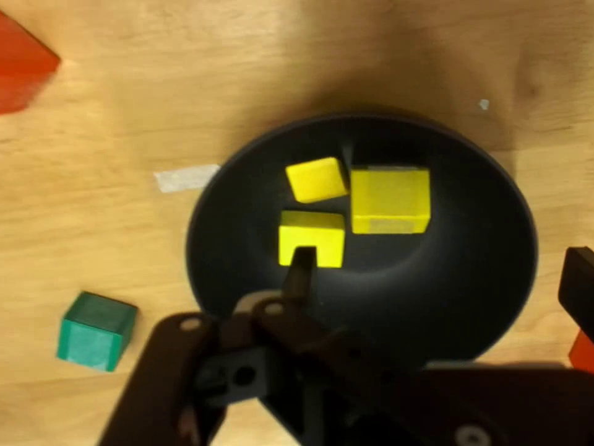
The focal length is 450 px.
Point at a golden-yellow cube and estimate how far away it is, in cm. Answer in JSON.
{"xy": [389, 191], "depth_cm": 23.0}
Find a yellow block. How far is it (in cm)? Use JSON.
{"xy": [309, 228], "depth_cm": 25.6}
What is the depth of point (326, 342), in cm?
9.3
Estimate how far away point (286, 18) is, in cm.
22.1
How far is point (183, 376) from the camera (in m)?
0.089
